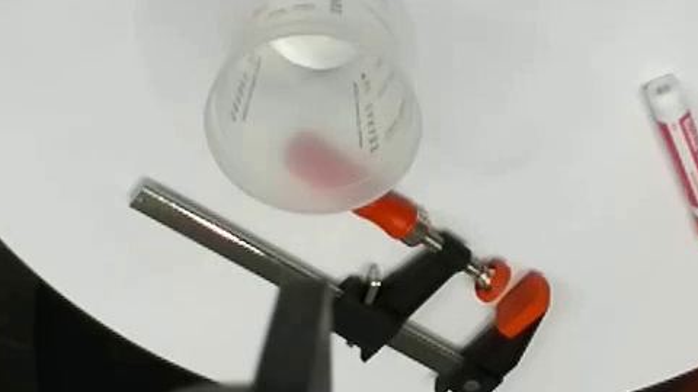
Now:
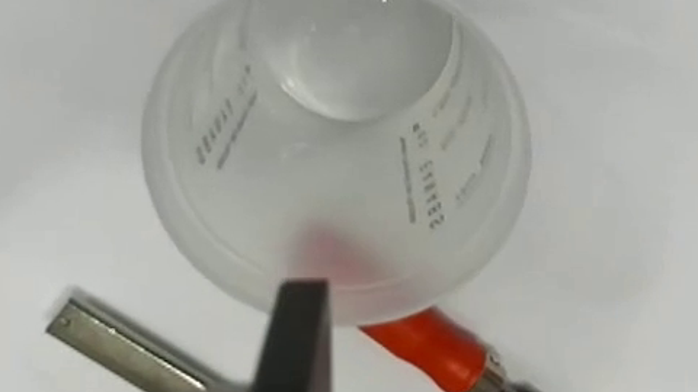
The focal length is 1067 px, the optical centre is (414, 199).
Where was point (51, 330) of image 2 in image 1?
[133, 205]
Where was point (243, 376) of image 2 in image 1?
[258, 229]
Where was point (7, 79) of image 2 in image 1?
[98, 50]
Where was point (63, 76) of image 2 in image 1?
[133, 47]
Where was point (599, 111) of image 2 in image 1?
[483, 57]
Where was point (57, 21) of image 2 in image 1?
[128, 14]
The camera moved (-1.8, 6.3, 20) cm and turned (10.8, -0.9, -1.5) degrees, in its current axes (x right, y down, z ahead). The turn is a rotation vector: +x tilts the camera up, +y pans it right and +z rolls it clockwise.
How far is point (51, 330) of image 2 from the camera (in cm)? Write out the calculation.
In image 1: (133, 205)
Lens distortion: small
Corrected for the turn = (133, 205) rotated by (-10.8, 0.9, 1.5) degrees = (143, 401)
Parallax in x = 143 - 51 = 92 px
Pixels from centre = 143 - 414 = -271 px
Depth = (focal length · move right - pixels from centre · move ahead) / parallax = (1067 · (-1.8) - (-271) · 20) / 92 = (-1920.6 - (-5420)) / 92 = 3499.4 / 92 = 38.0 cm
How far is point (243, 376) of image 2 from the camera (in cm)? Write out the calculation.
In image 1: (258, 229)
Lens distortion: small
Corrected for the turn = (258, 229) rotated by (-10.8, 0.9, 1.5) degrees = (268, 429)
Parallax in y = 429 - 376 = 53 px
Pixels from centre = 429 - 199 = 230 px
Depth = (focal length · move down - pixels from centre · move ahead) / parallax = (1067 · 6.3 - 230 · 20) / 53 = (6722.1 - 4600) / 53 = 2122.1 / 53 = 40.0 cm
